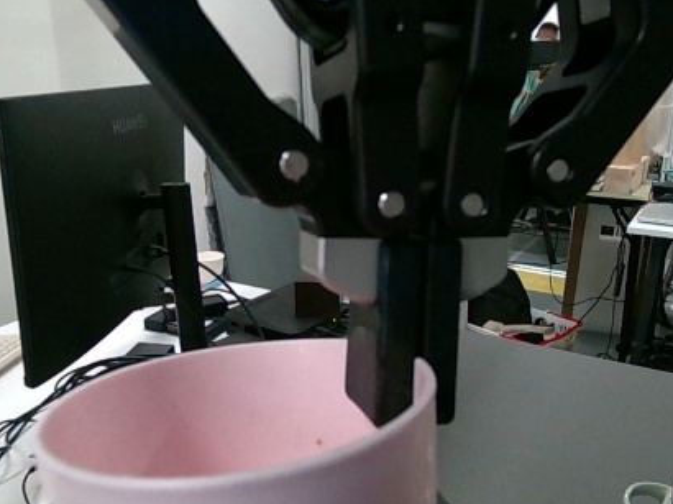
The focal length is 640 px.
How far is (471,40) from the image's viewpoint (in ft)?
0.419

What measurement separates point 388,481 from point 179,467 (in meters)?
0.066

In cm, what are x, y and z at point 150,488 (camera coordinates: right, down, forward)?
(-2.6, 3.2, 8.5)

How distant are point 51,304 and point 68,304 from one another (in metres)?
0.032

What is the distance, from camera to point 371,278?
137 millimetres

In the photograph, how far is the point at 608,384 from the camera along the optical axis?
3.286ft

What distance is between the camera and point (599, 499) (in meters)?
0.730

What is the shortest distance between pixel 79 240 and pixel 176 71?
2.358 feet

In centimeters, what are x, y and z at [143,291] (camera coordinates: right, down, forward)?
(-29.3, 6.0, 95.5)

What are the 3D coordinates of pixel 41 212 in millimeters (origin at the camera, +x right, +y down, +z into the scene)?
(-323, -43, 687)

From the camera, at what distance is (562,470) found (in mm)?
786

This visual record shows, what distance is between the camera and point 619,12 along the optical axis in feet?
0.478

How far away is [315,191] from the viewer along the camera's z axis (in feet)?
0.426

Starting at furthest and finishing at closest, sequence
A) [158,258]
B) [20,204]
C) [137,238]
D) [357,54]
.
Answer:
[158,258] > [137,238] > [20,204] > [357,54]

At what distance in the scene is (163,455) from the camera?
0.142 meters

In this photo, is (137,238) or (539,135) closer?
(539,135)

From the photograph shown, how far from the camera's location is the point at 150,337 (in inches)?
47.07

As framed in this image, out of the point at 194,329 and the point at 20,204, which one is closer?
the point at 20,204

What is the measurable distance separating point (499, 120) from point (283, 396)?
80mm

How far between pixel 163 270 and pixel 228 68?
3.131 ft

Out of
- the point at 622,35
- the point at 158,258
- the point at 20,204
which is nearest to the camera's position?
the point at 622,35

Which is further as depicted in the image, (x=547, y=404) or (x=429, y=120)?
(x=547, y=404)

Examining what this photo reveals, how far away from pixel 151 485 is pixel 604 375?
1.067m
